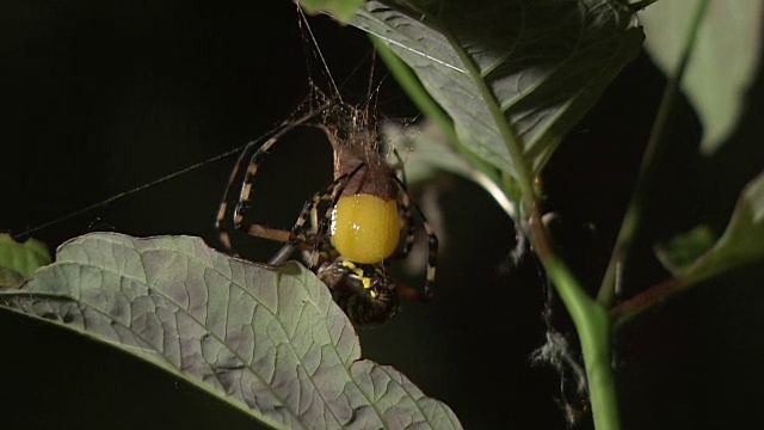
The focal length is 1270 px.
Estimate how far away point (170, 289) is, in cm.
17.2
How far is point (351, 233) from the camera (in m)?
0.210
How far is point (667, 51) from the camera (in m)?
0.249
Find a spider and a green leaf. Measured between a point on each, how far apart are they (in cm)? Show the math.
Spider: pixel (344, 217), depth ≈ 21.1 cm
Green leaf: pixel (684, 249), depth ≈ 22.9 cm
Difference in the image plane ≈ 6.1 cm
Depth difference = 22.9 - 21.1 = 1.8 cm
Total distance = sqrt(difference in the image plane^2 + depth difference^2) = sqrt(6.1^2 + 1.8^2) = 6.4 cm
